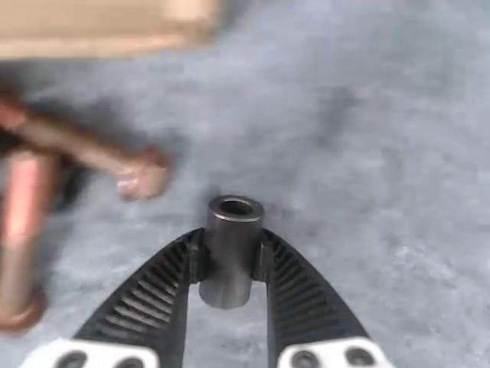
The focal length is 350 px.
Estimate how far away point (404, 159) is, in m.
0.125
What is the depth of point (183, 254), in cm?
11.1
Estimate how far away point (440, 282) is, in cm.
13.9
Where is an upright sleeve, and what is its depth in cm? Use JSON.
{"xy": [233, 222], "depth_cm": 10.7}
